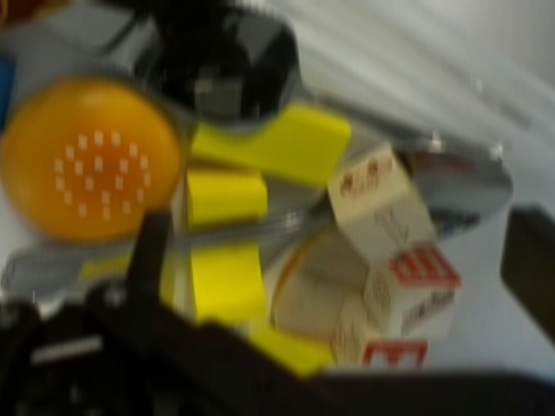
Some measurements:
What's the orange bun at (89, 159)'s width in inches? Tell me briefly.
2.7 inches

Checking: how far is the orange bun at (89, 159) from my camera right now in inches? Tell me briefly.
About 9.2 inches from the camera.

